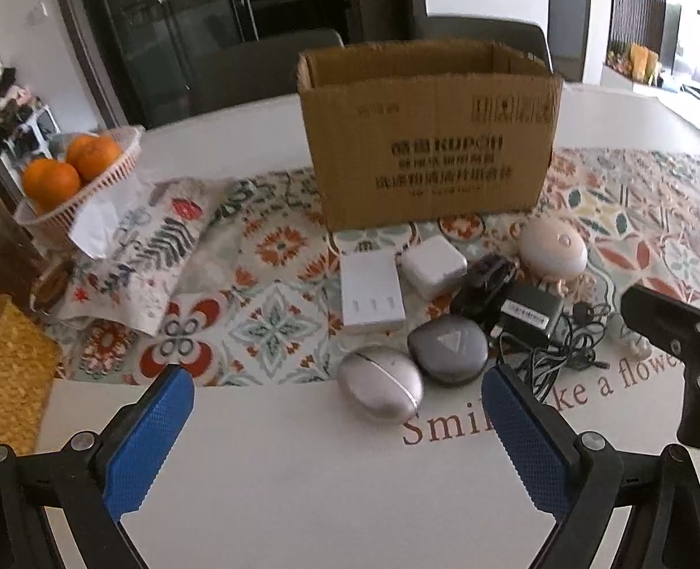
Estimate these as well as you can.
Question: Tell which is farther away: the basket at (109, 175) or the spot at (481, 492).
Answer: Between the spot at (481, 492) and the basket at (109, 175), the one that lies farther from the camera is the basket at (109, 175).

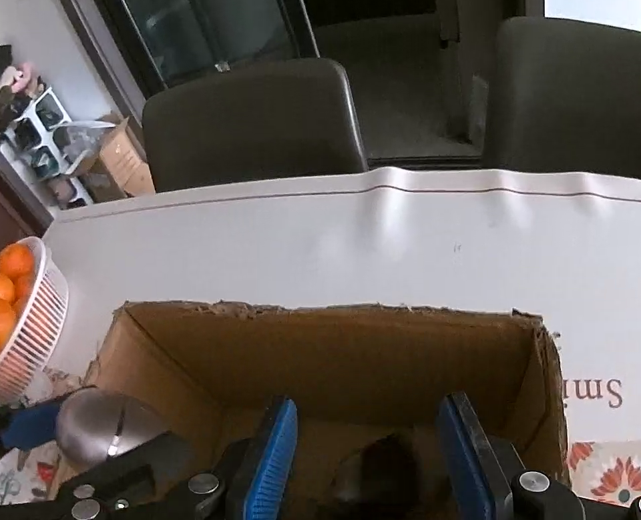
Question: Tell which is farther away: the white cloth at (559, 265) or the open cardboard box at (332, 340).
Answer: Between the open cardboard box at (332, 340) and the white cloth at (559, 265), the one that lies farther from the camera is the white cloth.

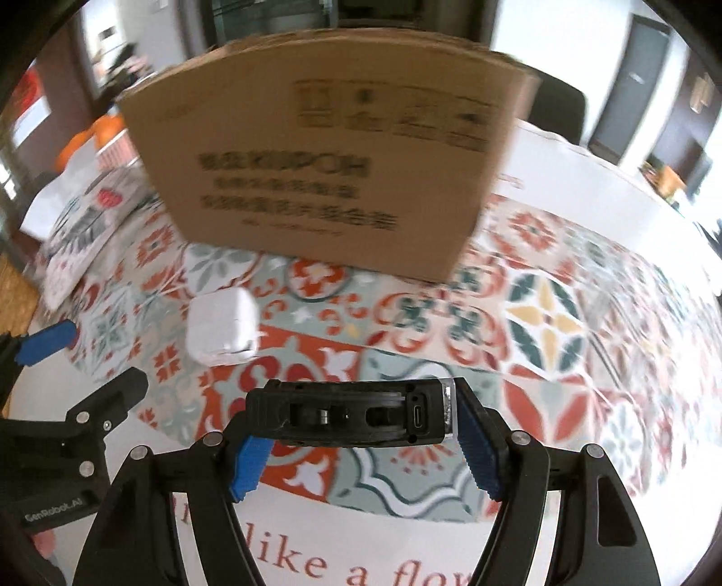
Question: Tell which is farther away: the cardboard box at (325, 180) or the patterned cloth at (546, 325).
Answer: Between the patterned cloth at (546, 325) and the cardboard box at (325, 180), the one that lies farther from the camera is the patterned cloth.

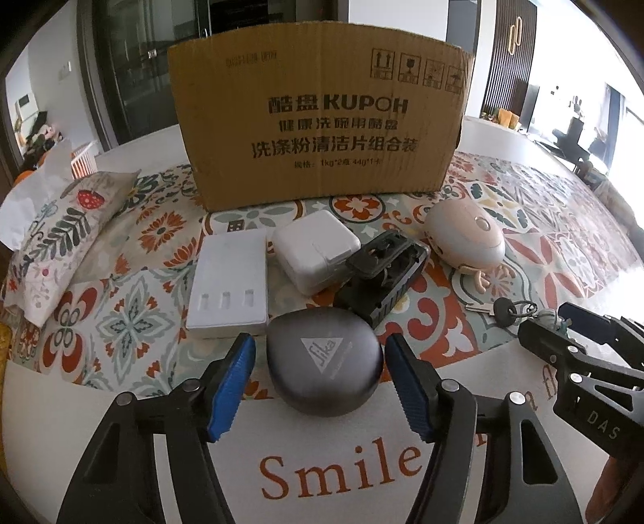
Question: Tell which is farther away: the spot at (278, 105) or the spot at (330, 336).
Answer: Between the spot at (330, 336) and the spot at (278, 105), the one that lies farther from the camera is the spot at (278, 105).

